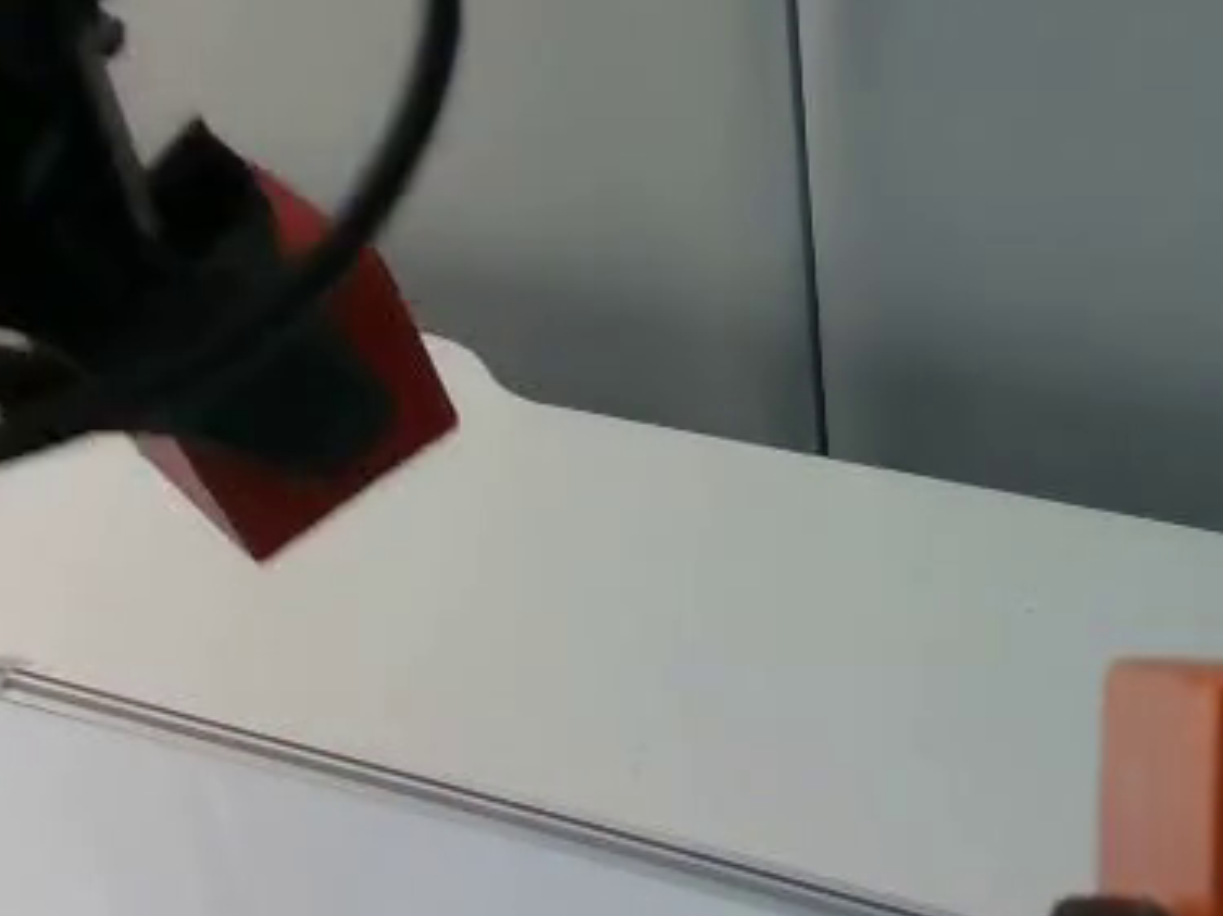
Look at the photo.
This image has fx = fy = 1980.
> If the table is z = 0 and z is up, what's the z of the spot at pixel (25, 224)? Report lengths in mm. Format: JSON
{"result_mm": 327}
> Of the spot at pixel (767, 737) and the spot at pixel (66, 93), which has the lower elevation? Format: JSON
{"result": "spot at pixel (767, 737)"}
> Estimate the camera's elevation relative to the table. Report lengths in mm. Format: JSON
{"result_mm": 479}
